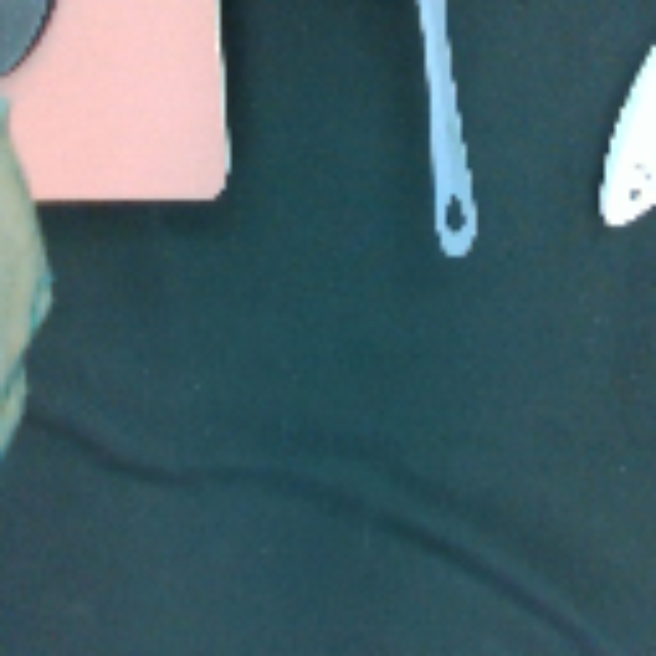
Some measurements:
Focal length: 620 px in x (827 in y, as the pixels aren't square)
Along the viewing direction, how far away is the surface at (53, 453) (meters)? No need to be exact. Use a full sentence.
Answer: Along the camera's viewing axis, the surface at (53, 453) is 0.34 meters out.
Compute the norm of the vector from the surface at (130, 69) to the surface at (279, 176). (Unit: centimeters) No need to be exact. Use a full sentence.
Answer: The distance from the surface at (130, 69) to the surface at (279, 176) is 7 centimeters.
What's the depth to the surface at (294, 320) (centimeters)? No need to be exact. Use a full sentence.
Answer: Along the camera's viewing axis, the surface at (294, 320) is 32 centimeters out.
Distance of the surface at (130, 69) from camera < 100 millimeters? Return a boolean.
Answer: False
